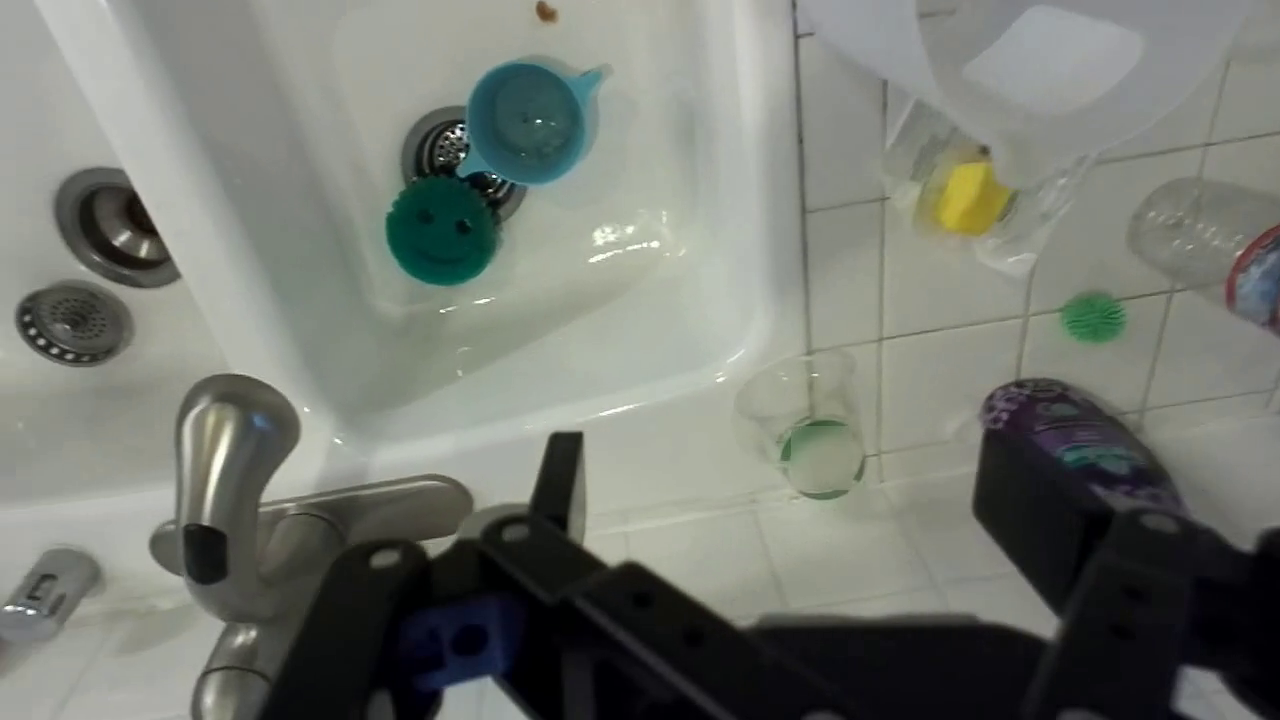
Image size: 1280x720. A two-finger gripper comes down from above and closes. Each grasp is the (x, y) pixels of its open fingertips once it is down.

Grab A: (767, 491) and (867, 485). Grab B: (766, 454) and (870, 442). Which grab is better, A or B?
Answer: B

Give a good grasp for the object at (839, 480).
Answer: [[766, 465], [873, 437]]

